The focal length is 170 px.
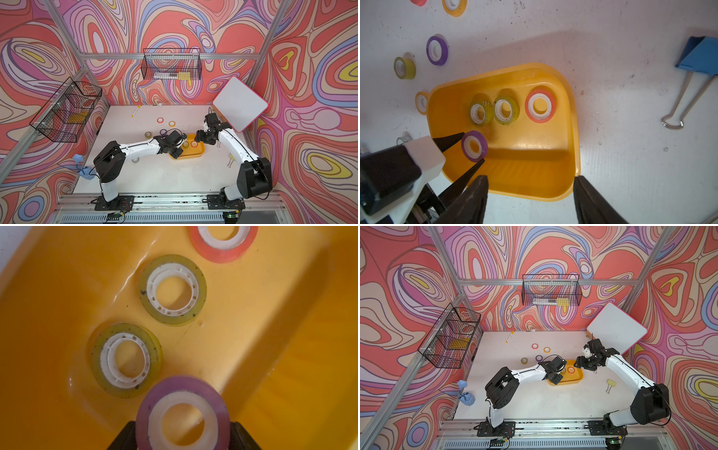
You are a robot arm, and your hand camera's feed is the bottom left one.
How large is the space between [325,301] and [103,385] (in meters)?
0.182

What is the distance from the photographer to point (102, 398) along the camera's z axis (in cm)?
13.3

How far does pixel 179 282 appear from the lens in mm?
131

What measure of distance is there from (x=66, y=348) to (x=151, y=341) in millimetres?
62

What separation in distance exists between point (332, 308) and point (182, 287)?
0.374 ft

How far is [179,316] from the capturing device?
124mm

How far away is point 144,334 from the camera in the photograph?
0.407ft

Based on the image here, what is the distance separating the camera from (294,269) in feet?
0.434

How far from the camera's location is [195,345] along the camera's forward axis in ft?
0.437

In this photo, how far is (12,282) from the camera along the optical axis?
7.6cm

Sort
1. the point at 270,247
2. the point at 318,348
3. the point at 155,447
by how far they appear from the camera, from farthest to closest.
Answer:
1. the point at 270,247
2. the point at 318,348
3. the point at 155,447

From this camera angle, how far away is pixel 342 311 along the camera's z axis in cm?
11.4

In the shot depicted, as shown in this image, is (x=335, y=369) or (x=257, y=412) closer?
(x=335, y=369)

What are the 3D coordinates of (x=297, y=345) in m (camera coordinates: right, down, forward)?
(0.091, 0.005, 0.126)

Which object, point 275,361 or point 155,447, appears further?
point 275,361

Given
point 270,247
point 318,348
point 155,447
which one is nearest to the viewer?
point 155,447

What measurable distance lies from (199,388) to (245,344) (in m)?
0.062

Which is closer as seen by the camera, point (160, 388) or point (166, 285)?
point (160, 388)

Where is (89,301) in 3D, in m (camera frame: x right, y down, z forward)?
(-0.064, -0.025, 0.121)

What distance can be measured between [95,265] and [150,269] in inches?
1.43

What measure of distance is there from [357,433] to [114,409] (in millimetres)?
144

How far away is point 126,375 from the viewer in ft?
0.431

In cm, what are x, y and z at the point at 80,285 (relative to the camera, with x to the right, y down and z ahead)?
(-6.3, -3.1, 10.7)
